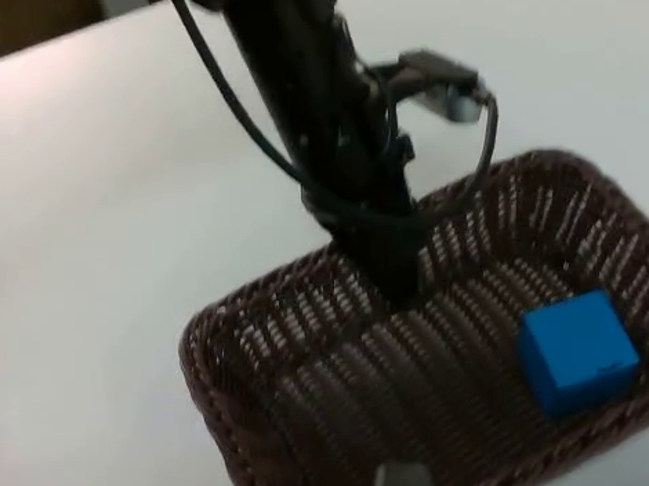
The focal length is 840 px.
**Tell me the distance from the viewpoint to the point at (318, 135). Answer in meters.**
Approx. 0.453 m

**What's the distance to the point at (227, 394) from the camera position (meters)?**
Approx. 0.503 m

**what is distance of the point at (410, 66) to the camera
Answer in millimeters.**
Approx. 501 mm

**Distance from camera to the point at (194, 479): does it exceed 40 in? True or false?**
False

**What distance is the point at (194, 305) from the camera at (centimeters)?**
Approx. 60.0 cm

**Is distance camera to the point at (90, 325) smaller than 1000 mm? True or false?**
True

